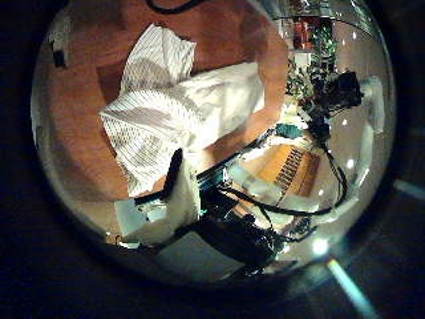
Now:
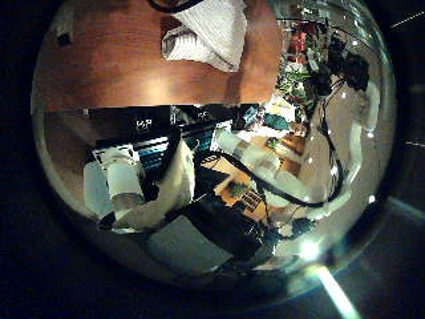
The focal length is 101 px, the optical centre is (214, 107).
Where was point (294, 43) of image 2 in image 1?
[298, 30]
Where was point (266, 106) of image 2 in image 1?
[277, 120]
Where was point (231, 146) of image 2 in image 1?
[240, 180]
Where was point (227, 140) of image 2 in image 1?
[236, 175]
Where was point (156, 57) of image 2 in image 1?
hidden
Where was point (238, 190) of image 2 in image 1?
hidden
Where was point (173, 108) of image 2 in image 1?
hidden
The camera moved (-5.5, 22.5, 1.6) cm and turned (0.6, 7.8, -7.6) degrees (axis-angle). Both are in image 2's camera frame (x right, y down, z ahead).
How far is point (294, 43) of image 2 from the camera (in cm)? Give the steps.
Match in image 1: (298, 30)
Lens distortion: too large to triangulate
Estimated depth ~ 317.2 cm
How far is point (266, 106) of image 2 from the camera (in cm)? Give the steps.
Match in image 1: (277, 120)
Lens distortion: too large to triangulate
Estimated depth ~ 110.0 cm
